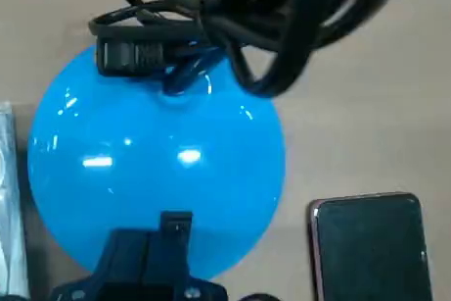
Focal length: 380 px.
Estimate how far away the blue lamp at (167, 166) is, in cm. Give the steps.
True size: about 13.6 cm
Edge pixels: (28, 152), (282, 178)
Size in pixels = sqrt((282 - 28)^2 + (178 - 152)^2) = 255 px
Distance from the camera = focal length * true size / size in pixels = 380 * 13.6 / 255 = 20.3 cm
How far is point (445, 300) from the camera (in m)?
0.236
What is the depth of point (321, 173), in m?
0.228
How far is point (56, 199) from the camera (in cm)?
18.6
